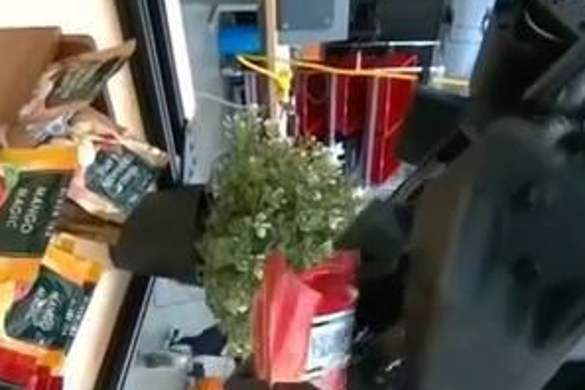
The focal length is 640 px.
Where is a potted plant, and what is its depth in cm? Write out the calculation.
Position in the image: (278, 199)
Edges: (187, 282), (315, 140)
Size in pixels = √((315 − 187)² + (282 − 140)²) = 191 px
Real size ≈ 14.8 cm
Depth = focal length × real size / size in pixels = 640 × 14.8 / 191 = 49.6 cm
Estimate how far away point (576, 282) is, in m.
0.14
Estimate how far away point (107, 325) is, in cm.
54.3
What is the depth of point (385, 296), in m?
0.20
